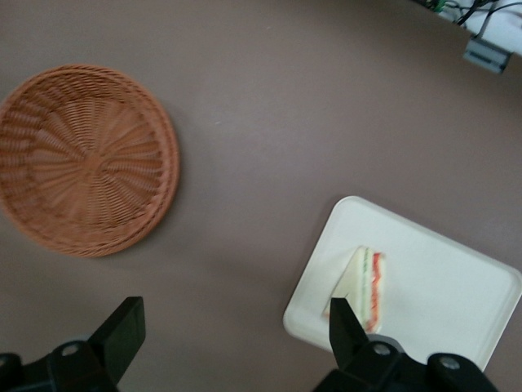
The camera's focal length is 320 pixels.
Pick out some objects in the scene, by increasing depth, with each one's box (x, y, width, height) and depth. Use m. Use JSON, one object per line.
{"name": "sandwich", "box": [330, 247, 55, 86], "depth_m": 0.500}
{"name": "brown wicker basket", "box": [0, 65, 179, 191], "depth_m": 0.522}
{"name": "white rectangular tray", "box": [284, 196, 238, 173], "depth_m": 0.566}

